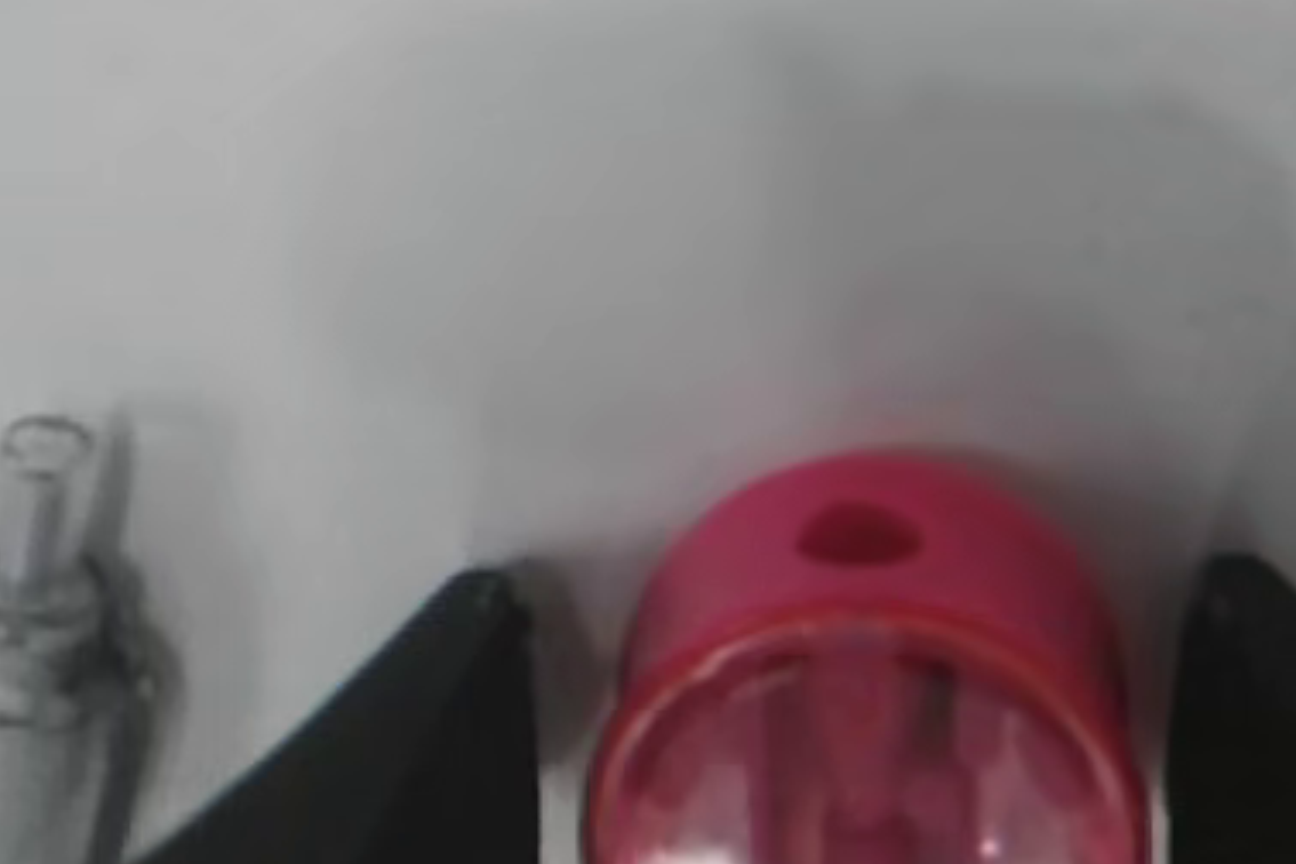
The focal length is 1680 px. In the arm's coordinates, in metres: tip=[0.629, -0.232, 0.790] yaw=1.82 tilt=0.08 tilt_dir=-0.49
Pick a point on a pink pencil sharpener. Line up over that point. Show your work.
Pink pencil sharpener: at (869, 807)
Where the gripper would land: (848, 615)
Gap right in the picture ~ 0.003 m
Gap up in the picture ~ -0.002 m
Picture right, in the arm's axes = (cos(yaw), sin(yaw)) = (cos(1.82), sin(1.82)) = (-0.247, 0.969)
Picture up, in the arm's axes = (-sin(yaw), cos(yaw)) = (-0.969, -0.247)
Move = gap right * picture right + gap up * picture up = 0.003 * (-0.247, 0.969) + (-0.002) * (-0.969, -0.247) = (0.001, 0.003) m
Target = tip + move = (0.629, -0.232) + (0.001, 0.003) = (0.630, -0.229) m
Length of the move = sqrt(0.001**2 + 0.003**2) = 0.003 m
Lined up before moving (within 0.02 m)? 0.003 < 0.02, so yes
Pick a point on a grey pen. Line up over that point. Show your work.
Grey pen: at (29, 704)
Where the gripper would land: (848, 615)
Gap right in the picture ~ -0.056 m
Gap up in the picture ~ -0.003 m
Picture right, in the arm's axes = (cos(yaw), sin(yaw)) = (cos(1.82), sin(1.82)) = (-0.247, 0.969)
Picture up, in the arm's axes = (-sin(yaw), cos(yaw)) = (-0.969, -0.247)
Move = gap right * picture right + gap up * picture up = -0.056 * (-0.247, 0.969) + (-0.003) * (-0.969, -0.247) = (0.017, -0.054) m
Target = tip + move = (0.629, -0.232) + (0.017, -0.054) = (0.646, -0.286) m
Length of the move = sqrt(0.017**2 + (-0.054)**2) = 0.057 m
Lined up before moving (within 0.02 m)? 0.057 >= 0.02, so no
